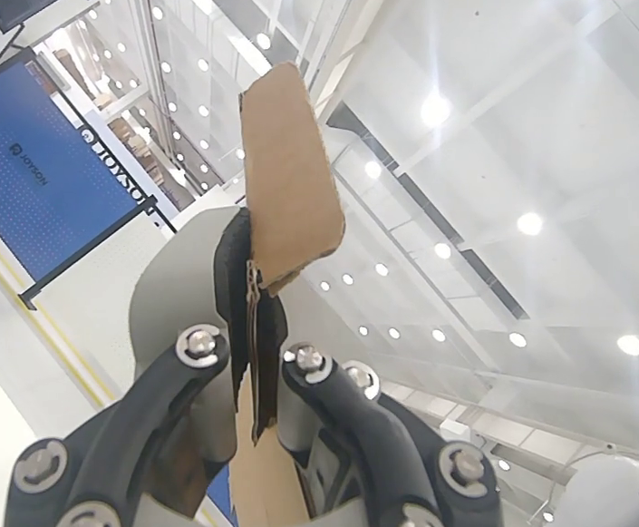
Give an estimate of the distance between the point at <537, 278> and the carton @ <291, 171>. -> roughly 586 centimeters
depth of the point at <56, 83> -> roughly 300 centimeters
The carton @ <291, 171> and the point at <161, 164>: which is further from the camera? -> the point at <161, 164>
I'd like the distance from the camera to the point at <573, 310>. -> roughly 529 centimeters
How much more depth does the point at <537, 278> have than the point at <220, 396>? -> roughly 532 centimeters
